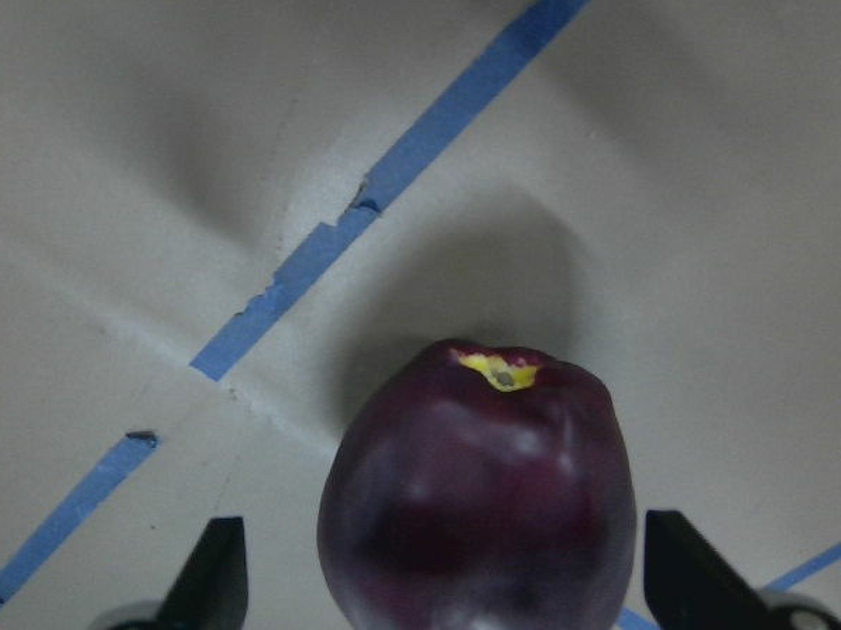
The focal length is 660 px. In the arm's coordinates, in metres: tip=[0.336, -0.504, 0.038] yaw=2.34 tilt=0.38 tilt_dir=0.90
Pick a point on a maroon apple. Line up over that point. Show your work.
Maroon apple: pixel (479, 510)
Where the gripper would land: (440, 527)
Offset right in the image ≈ 0.007 m
Offset up in the image ≈ 0.018 m
Image right, in the arm's axes = (cos(yaw), sin(yaw)) = (cos(2.34), sin(2.34)) = (-0.696, 0.718)
Image up, in the arm's axes = (-sin(yaw), cos(yaw)) = (-0.718, -0.696)
Move = offset right × image right + offset up × image up = 0.007 × (-0.696, 0.718) + 0.018 × (-0.718, -0.696) = (-0.018, -0.008) m
Target = tip + move = (0.336, -0.504) + (-0.018, -0.008) = (0.318, -0.512) m
Distance to move = √((-0.018)² + (-0.008)²) = 0.01970 m
Lined up before moving (within 0.02 m)? 0.01970 < 0.02, so yes
